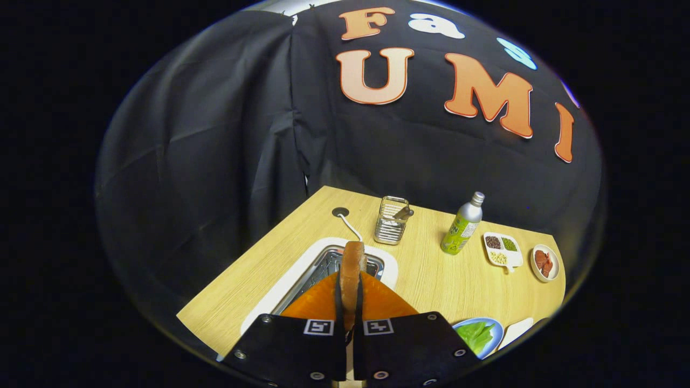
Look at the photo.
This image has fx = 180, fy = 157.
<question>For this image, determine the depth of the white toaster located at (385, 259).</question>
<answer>21.3 centimetres</answer>
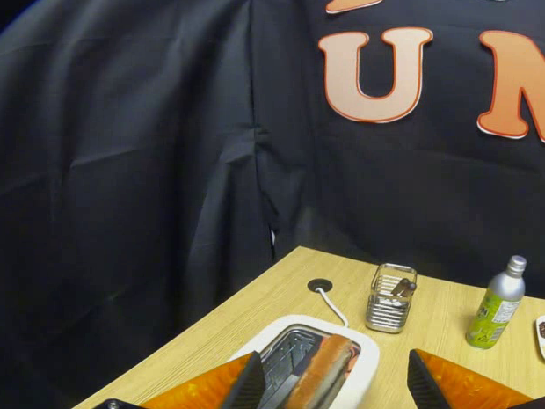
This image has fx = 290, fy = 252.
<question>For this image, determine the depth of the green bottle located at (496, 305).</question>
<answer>31.1 centimetres</answer>
